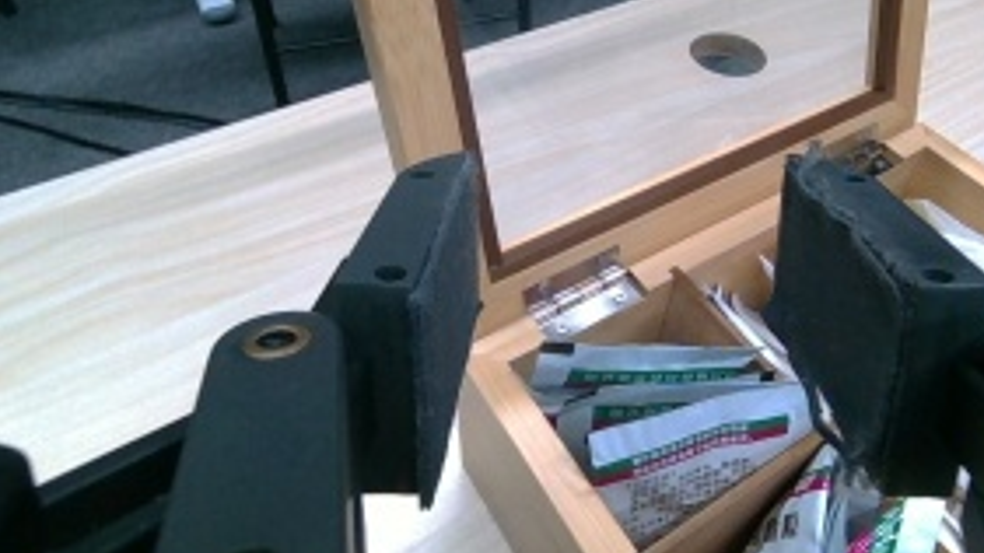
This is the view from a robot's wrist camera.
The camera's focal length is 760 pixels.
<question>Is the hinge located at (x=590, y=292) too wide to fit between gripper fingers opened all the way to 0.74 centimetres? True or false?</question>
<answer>true</answer>
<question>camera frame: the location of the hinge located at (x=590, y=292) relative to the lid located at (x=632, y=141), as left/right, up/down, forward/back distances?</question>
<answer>1.4 centimetres left, 5.0 centimetres down, 0.5 centimetres back</answer>
